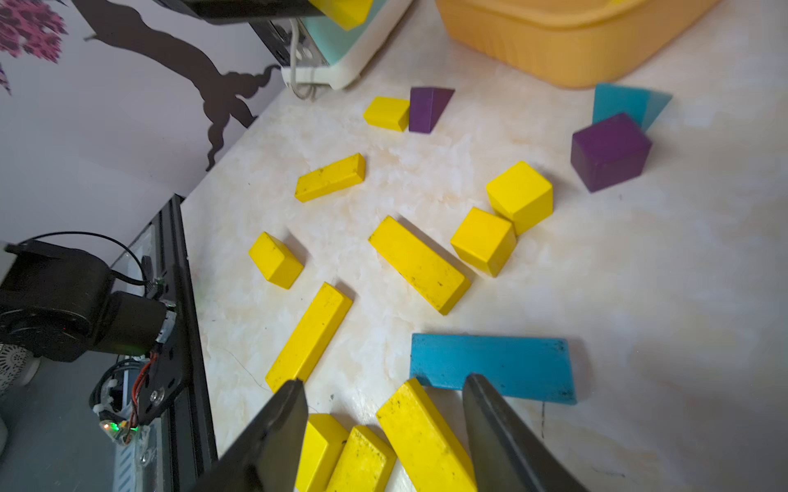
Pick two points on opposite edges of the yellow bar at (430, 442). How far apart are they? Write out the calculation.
Real size ≈ 3.3 cm
Endpoints: (400, 461), (451, 430)
Size in the image = √((451 − 400)² + (461 − 430)²) = 60 px
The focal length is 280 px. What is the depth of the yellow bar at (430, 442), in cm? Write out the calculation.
Distance = focal length × real size ÷ size in the image = 280 × 3.3 ÷ 60 = 15.4 cm
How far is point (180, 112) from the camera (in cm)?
51.3
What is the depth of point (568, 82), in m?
0.218
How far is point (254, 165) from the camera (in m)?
0.450
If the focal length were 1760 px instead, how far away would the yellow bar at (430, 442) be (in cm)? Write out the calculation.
Distance = focal length × real size ÷ size in the image = 1760 × 3.3 ÷ 60 = 96.8 cm
